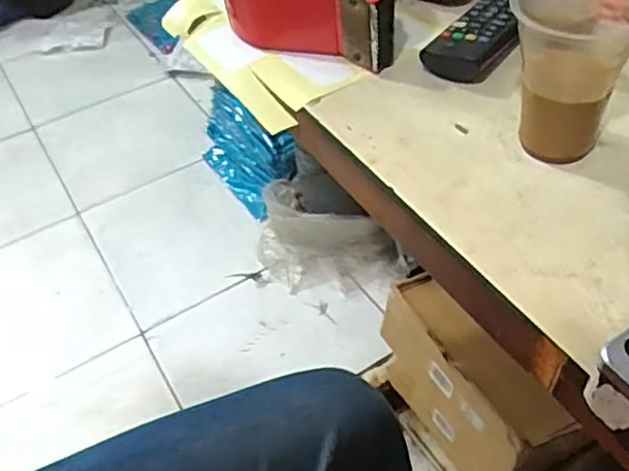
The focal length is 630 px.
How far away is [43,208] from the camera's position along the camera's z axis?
1.451 m

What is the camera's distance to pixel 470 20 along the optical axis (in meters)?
0.455

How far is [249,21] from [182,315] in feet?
2.607

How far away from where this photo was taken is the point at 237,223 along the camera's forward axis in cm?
136.0

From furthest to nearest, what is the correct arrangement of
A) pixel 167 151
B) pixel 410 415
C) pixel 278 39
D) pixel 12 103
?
pixel 12 103, pixel 167 151, pixel 410 415, pixel 278 39

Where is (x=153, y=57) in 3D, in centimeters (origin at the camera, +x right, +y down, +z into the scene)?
(-46.5, -51.5, 183.6)

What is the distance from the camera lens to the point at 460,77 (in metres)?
0.438

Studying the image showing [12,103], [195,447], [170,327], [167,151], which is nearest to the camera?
[195,447]

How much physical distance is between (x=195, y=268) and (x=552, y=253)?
105.2cm

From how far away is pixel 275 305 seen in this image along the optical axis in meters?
1.223

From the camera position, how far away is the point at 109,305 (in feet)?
4.061

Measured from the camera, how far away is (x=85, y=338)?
1.210m

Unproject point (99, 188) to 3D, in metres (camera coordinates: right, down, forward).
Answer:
(-0.523, -0.115, 1.562)

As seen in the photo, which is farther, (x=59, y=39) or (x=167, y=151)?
(x=59, y=39)

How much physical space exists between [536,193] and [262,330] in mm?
893

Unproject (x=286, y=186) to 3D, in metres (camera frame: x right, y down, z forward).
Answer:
(-0.057, -0.101, 1.302)

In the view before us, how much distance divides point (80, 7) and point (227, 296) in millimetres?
1305

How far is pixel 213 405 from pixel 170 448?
0.054 meters

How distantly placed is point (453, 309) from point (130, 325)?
2.248ft

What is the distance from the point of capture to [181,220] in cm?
138.3

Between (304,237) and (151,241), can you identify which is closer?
(304,237)

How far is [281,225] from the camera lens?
1.289 meters

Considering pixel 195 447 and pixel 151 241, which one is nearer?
pixel 195 447
